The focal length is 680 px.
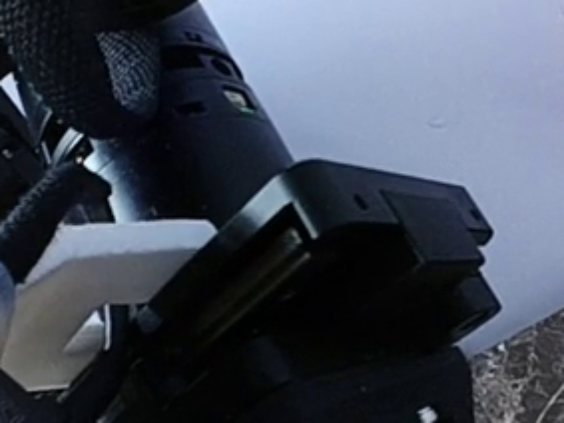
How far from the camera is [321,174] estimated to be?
4.12 inches

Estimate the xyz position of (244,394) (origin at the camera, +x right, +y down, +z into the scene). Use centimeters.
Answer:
(-0.6, 2.9, 10.8)

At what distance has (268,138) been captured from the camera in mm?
151

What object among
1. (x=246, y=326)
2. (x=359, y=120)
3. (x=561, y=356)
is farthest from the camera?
(x=359, y=120)

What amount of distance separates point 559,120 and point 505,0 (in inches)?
4.33

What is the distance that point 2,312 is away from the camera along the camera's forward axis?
0.277ft

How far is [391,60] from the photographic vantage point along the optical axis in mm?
536

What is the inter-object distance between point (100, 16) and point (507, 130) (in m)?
0.47

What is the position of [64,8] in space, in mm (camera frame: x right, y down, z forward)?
(-41, -38, 121)

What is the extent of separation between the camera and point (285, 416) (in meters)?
0.10

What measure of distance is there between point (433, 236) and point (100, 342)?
0.06 meters

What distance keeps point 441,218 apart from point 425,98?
0.44 meters

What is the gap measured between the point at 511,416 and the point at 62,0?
0.47 m

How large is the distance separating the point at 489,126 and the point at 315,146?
0.479ft

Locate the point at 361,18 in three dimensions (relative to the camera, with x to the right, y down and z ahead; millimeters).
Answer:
(62, -153, 526)

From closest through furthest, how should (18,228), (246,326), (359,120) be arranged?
(18,228) < (246,326) < (359,120)

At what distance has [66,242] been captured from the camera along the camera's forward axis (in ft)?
0.32

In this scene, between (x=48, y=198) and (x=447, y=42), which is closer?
(x=48, y=198)

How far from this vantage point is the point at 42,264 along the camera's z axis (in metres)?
0.09

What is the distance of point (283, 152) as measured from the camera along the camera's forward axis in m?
0.15

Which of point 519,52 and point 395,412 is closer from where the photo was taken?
point 395,412

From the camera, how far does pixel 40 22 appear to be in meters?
0.12

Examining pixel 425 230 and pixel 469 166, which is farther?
pixel 469 166
